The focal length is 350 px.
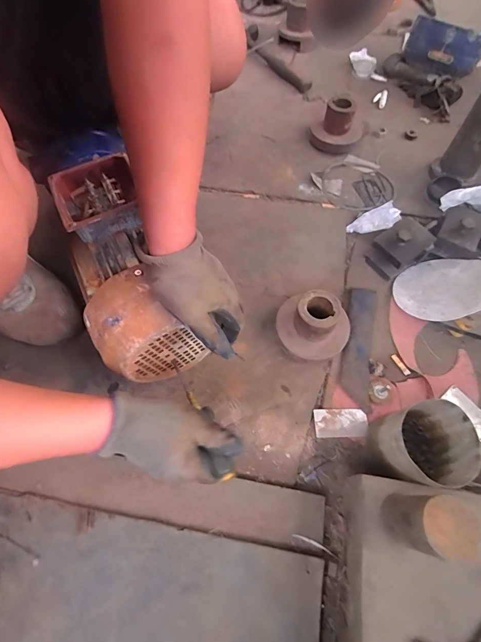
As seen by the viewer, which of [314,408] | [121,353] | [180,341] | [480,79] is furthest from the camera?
[480,79]

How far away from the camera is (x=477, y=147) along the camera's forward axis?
25.69 inches

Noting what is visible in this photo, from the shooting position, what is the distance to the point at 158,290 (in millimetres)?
375

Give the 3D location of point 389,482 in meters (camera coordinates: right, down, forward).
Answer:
(0.170, 0.184, 0.402)

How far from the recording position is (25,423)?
1.064ft

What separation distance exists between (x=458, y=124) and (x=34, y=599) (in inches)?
57.37

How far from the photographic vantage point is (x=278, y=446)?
50.6cm

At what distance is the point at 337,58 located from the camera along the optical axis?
3.242 feet

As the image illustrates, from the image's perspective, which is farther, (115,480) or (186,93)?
(115,480)

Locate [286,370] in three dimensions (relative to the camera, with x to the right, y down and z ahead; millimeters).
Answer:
(73, 79, 553)

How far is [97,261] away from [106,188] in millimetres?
97

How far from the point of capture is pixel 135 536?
17.42 inches

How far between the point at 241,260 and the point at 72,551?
50.3 cm

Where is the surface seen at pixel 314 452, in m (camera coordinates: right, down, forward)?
(0.106, 0.189, 0.504)

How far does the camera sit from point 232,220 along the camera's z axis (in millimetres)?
696

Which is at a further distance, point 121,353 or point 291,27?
point 291,27

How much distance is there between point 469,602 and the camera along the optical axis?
14.08 inches

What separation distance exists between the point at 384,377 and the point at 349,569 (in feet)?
0.868

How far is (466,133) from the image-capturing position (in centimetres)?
66.1

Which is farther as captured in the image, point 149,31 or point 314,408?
point 314,408

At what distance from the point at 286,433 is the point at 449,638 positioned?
0.261 metres

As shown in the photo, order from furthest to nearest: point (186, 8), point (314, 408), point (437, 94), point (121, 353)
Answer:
point (437, 94), point (314, 408), point (121, 353), point (186, 8)

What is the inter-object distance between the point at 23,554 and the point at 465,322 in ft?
2.285
